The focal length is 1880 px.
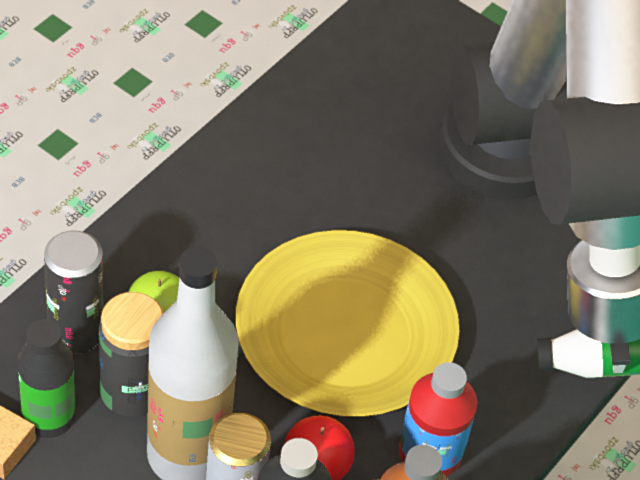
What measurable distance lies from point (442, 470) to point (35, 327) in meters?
0.399

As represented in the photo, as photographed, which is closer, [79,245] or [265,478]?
[265,478]

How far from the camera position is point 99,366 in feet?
5.903

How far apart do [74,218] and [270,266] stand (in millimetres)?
1105

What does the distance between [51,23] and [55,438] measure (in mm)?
1522

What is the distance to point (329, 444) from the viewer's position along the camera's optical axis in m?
1.701

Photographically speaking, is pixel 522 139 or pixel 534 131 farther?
pixel 522 139

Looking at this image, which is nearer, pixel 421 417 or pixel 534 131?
pixel 534 131

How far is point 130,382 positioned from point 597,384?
1.508ft

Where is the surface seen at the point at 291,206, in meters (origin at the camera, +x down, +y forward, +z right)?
(-0.034, 1.935, -0.029)

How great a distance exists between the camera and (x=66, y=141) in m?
3.004

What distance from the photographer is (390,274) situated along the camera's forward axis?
1880 mm

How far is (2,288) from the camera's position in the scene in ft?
9.266

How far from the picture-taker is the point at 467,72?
6.218ft

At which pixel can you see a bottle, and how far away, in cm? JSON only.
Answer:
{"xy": [189, 372], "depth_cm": 157.7}

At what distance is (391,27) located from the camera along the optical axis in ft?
6.883

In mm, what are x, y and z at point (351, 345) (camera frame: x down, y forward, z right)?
(103, 1833, 31)

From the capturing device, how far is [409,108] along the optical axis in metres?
2.028
